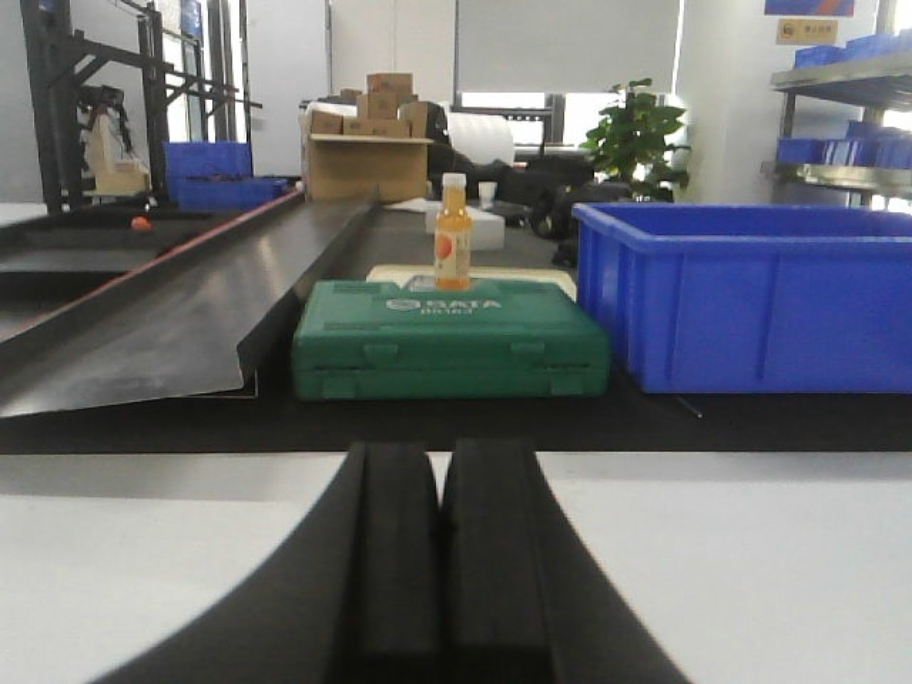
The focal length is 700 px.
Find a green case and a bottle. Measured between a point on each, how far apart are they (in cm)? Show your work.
Green case: pixel (502, 338), depth: about 74.5 cm
Bottle: pixel (453, 221), depth: about 119.9 cm
Gap in the image plane: about 18.5 cm
Depth gap = 119.9 - 74.5 = 45.4 cm
Distance = sqrt(gap in the image plane^2 + depth gap^2) = sqrt(18.5^2 + 45.4^2) = 49.0 cm
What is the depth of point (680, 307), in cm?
75.1
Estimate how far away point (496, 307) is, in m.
0.848
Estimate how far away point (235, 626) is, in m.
0.070
